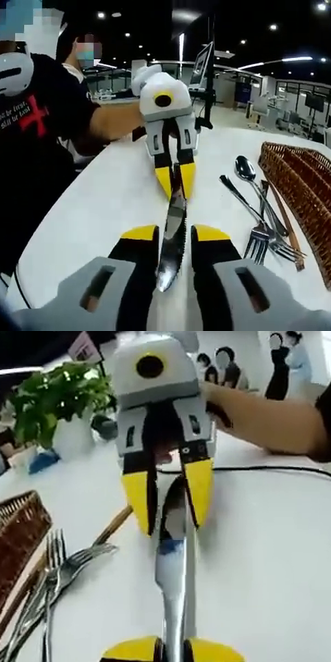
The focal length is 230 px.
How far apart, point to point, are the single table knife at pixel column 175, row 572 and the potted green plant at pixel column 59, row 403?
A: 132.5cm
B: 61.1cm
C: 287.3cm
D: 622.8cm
B

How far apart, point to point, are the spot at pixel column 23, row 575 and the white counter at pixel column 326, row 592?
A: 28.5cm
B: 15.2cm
A

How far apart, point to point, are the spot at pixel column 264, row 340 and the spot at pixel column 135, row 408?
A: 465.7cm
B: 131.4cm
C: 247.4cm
A

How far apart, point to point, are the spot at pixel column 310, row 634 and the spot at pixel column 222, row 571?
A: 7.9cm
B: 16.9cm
A

